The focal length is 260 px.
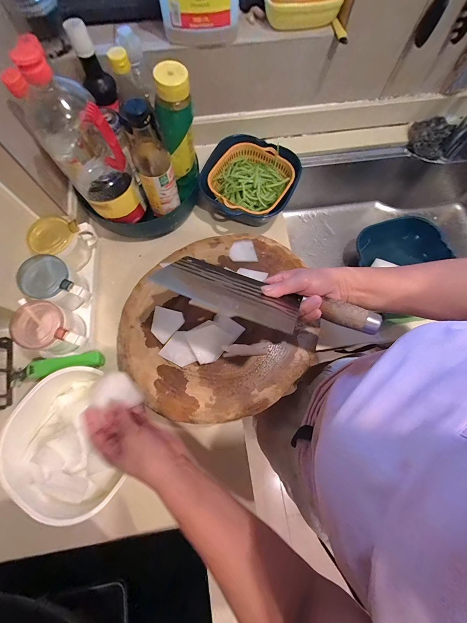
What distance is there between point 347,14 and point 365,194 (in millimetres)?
477

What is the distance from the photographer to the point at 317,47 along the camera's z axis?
53.2 centimetres

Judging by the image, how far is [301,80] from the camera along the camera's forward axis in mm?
599

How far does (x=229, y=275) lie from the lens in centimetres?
38.0

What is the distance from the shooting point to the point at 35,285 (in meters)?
0.48

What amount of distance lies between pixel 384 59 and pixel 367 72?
2.80 inches

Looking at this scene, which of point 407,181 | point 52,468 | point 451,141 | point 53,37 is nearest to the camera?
point 52,468

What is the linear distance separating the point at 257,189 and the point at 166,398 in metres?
0.47

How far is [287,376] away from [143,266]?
0.39 metres

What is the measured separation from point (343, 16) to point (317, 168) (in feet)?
0.95

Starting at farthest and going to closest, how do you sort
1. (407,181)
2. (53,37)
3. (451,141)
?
(407,181) > (451,141) > (53,37)

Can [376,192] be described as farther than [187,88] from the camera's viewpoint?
Yes

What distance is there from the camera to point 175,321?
0.46 meters

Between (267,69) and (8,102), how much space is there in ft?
1.66

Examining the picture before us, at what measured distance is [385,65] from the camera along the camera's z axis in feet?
2.27

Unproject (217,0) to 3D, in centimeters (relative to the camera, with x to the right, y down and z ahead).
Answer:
(-2.8, -53.0, 44.8)

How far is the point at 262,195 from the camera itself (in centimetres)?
58.1

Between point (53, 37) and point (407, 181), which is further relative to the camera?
point (407, 181)

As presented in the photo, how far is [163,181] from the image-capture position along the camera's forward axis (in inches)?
18.44

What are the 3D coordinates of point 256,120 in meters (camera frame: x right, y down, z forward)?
(0.058, -0.486, 0.670)

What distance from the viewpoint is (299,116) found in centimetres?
66.5

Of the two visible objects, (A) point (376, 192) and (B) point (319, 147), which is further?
(A) point (376, 192)

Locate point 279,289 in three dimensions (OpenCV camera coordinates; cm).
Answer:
(6.1, -2.9, 35.0)
